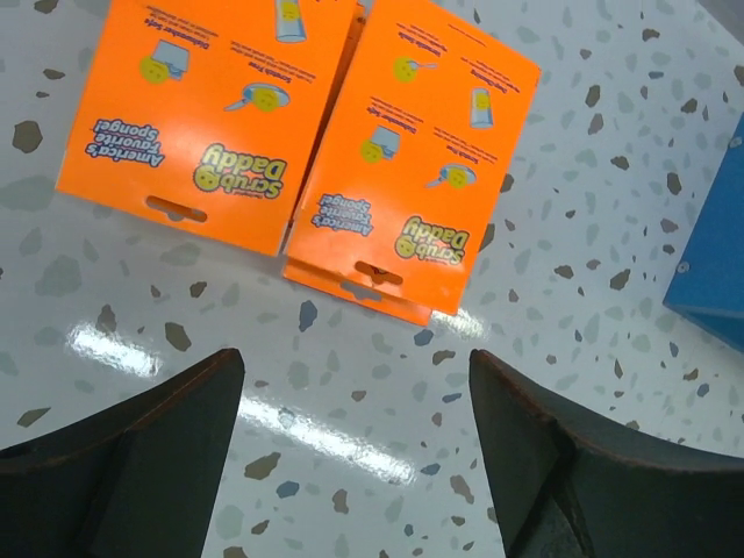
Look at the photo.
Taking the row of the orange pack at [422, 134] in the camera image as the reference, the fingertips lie below it.
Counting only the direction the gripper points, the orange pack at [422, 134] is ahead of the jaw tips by 13.7 cm.
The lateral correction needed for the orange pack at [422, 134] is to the right.
